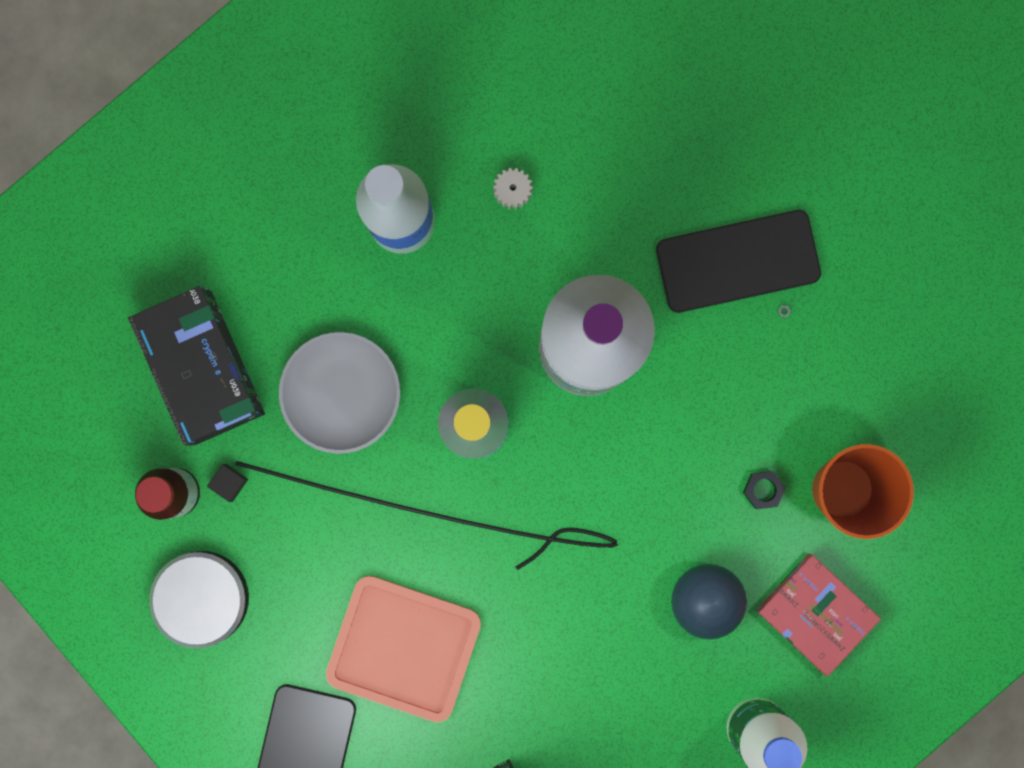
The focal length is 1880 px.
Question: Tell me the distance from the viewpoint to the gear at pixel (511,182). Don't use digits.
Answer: One hundred sixty-nine centimetres

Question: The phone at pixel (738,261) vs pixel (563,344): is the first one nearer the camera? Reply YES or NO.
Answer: NO

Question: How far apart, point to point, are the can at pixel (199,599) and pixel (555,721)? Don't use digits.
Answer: Thirty-four centimetres

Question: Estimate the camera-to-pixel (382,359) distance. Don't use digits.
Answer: One hundred sixty-nine centimetres

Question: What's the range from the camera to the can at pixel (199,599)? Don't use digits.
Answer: One hundred sixty-six centimetres

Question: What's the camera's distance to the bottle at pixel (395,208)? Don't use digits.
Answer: One hundred fifty-two centimetres

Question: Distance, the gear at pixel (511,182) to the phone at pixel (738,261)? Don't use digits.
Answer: Twenty-two centimetres

